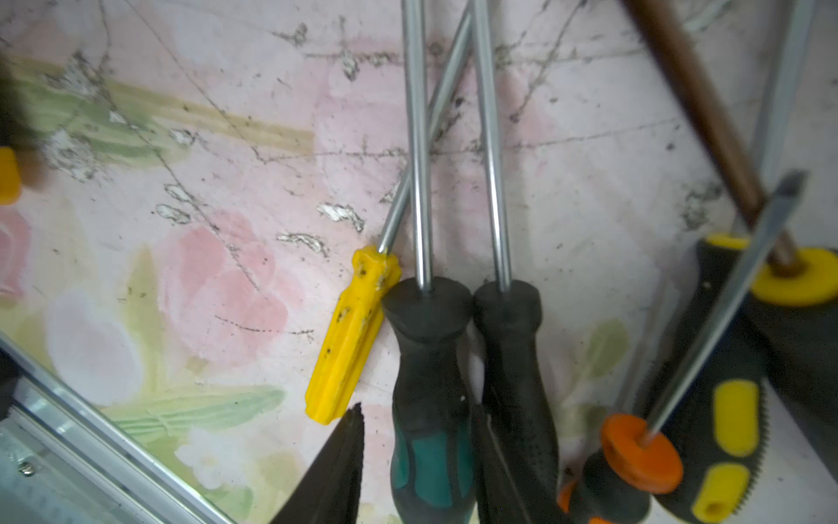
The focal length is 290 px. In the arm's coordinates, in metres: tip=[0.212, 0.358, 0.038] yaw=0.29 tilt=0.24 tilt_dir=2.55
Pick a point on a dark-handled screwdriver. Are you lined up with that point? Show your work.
Dark-handled screwdriver: at (426, 304)
Where the gripper would land: (416, 425)
Offset right in the image ≈ 0.002 m
Offset up in the image ≈ 0.037 m
Image right, in the arm's axes = (cos(yaw), sin(yaw)) = (cos(0.29), sin(0.29)) = (0.958, 0.286)
Image up, in the arm's axes = (-sin(yaw), cos(yaw)) = (-0.286, 0.958)
Move = offset right * image right + offset up * image up = 0.002 * (0.958, 0.286) + 0.037 * (-0.286, 0.958) = (-0.009, 0.036) m
Goal = tip + move = (0.212, 0.358) + (-0.009, 0.036) = (0.203, 0.394) m
Length of the move = sqrt((-0.009)^2 + 0.036^2) = 0.037 m
Lined up (within 0.02 m)? 0.037 >= 0.02, so no
